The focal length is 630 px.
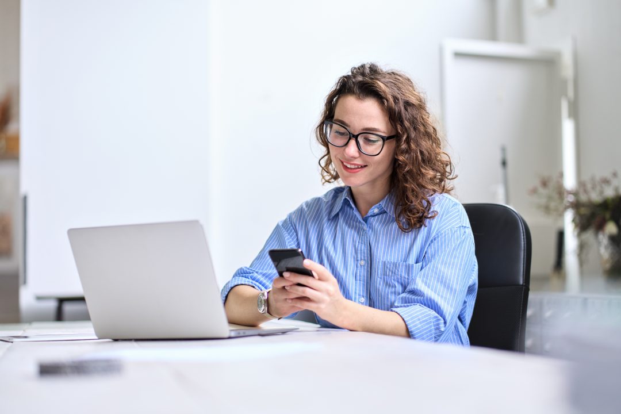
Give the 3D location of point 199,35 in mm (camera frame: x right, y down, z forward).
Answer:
(-584, -906, 3350)

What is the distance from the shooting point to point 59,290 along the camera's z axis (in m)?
3.11

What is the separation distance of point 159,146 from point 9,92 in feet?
3.67

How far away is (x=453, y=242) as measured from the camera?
142 centimetres

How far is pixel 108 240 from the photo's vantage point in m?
1.11

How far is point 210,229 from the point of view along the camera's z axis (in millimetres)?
3334

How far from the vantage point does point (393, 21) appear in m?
4.03

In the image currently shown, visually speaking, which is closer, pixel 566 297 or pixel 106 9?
pixel 566 297

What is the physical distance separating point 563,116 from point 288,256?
11.9 ft

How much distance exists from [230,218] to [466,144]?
1610 mm

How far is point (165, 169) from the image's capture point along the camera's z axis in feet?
10.7

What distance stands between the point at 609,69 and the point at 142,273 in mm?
3473

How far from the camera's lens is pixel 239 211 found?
360 centimetres

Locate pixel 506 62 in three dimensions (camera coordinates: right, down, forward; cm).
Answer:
(129, -95, 419)

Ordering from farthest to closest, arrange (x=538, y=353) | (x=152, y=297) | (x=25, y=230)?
(x=25, y=230) → (x=538, y=353) → (x=152, y=297)

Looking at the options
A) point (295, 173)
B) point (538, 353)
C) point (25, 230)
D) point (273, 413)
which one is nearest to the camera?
point (273, 413)

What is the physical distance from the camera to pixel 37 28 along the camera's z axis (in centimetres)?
316

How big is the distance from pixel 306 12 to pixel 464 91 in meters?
1.13

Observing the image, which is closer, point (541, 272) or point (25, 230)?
point (25, 230)

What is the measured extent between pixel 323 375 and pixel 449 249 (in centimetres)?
77

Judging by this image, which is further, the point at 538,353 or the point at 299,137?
the point at 299,137

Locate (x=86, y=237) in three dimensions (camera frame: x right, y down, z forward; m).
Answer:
(-0.40, 0.05, 1.14)

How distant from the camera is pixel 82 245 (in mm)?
1153
